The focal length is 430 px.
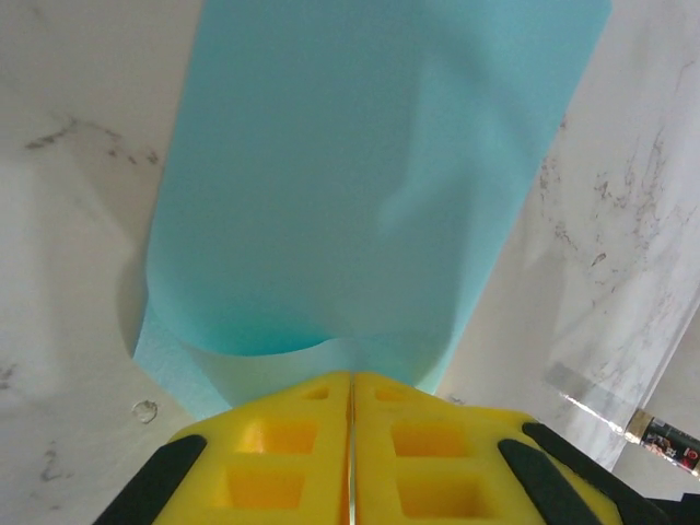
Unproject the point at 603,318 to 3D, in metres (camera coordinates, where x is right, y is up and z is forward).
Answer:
(0.148, -0.034, 0.247)

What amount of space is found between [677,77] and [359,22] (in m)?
0.177

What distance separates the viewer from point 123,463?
7.6 cm

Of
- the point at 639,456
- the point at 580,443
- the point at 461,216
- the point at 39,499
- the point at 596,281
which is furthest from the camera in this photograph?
the point at 639,456

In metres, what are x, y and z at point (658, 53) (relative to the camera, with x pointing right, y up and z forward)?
(0.117, 0.078, 0.159)

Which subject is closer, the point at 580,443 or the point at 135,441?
the point at 135,441

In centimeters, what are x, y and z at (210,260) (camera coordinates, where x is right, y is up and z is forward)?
(-2.4, 0.0, 7.3)

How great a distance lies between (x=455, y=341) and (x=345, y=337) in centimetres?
5.1

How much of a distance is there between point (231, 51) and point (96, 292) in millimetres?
41

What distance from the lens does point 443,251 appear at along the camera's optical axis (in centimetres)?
11.6

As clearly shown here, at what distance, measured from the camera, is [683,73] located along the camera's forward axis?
18.3cm

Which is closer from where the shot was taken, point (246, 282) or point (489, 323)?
point (246, 282)

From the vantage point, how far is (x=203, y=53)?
0.060 meters

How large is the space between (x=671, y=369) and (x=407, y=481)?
0.648 m

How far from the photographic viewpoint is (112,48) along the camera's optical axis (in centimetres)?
5.3

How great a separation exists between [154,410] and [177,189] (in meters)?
0.041

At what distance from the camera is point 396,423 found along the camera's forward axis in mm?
69

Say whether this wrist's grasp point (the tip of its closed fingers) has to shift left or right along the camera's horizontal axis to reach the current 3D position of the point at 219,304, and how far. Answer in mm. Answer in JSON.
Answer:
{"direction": "left", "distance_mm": 24}

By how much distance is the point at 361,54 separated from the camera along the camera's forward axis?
7.7 centimetres

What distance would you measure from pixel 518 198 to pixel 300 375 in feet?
0.278

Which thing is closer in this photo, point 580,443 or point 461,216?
point 461,216

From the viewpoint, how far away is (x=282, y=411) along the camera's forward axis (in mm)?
71

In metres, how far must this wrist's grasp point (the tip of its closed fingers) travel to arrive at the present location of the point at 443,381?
0.059

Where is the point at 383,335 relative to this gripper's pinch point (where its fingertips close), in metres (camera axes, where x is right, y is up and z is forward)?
(0.008, 0.010, 0.018)

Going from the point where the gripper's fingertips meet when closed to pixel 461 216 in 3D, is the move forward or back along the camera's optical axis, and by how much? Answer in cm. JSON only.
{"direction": "forward", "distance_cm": 2.0}

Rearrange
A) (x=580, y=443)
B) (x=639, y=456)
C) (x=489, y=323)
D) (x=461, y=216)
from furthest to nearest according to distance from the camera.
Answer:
(x=639, y=456) > (x=580, y=443) > (x=489, y=323) > (x=461, y=216)

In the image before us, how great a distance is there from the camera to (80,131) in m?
0.054
